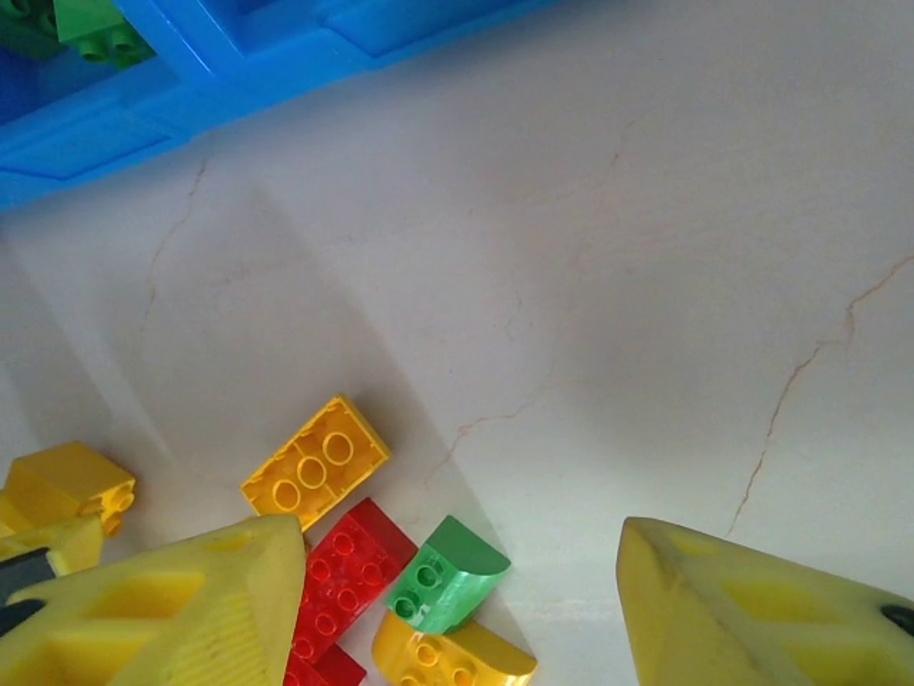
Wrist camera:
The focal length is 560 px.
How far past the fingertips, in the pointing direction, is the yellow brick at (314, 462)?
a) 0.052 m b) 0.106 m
b
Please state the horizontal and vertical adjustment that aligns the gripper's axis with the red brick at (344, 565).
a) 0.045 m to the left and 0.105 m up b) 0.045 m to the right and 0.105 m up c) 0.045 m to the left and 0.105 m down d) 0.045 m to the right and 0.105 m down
c
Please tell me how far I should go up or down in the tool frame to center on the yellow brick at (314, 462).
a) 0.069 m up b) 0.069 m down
b
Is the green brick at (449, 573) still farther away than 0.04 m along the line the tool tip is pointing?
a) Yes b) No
a
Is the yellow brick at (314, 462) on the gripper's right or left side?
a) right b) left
b
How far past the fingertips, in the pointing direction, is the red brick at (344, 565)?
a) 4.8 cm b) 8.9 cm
b
